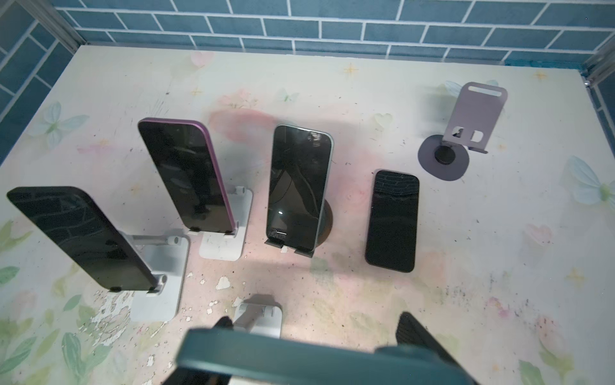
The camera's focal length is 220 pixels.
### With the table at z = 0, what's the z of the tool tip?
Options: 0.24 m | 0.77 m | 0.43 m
0.24 m

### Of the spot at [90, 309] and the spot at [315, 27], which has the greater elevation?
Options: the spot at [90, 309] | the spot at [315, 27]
the spot at [315, 27]

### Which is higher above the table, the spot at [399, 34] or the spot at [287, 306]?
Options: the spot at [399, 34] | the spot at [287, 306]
the spot at [399, 34]

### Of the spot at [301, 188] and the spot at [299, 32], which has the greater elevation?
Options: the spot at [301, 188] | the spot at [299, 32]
the spot at [301, 188]

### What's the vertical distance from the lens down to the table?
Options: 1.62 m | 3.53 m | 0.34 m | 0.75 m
0.34 m

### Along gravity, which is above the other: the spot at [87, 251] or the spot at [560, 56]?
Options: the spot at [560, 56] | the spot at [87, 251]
the spot at [87, 251]

